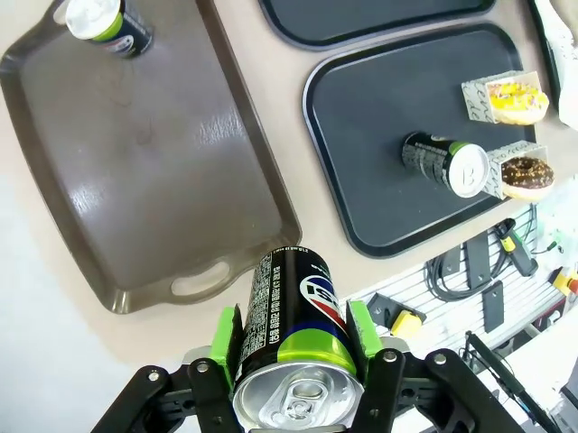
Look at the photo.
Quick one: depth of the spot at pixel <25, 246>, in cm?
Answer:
36.8 cm
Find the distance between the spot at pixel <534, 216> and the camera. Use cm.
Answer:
63.7 cm
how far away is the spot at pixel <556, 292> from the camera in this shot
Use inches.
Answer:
29.8 in
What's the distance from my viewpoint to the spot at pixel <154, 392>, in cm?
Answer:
10.3 cm
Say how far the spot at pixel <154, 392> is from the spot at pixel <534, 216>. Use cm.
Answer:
83.9 cm
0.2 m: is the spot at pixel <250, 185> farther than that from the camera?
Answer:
yep
